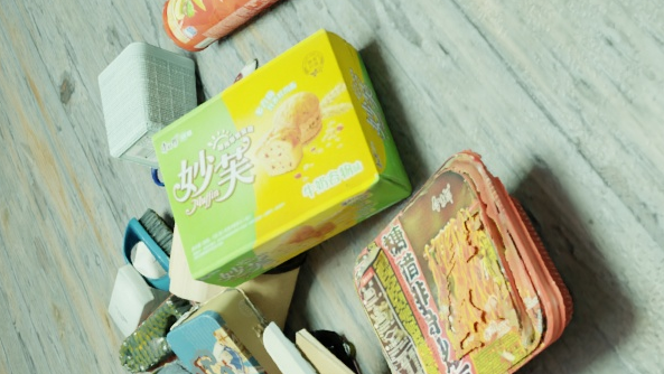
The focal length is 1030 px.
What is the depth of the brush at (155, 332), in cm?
122.7
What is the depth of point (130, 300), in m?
1.251
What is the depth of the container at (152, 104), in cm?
118.7
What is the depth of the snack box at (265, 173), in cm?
94.1
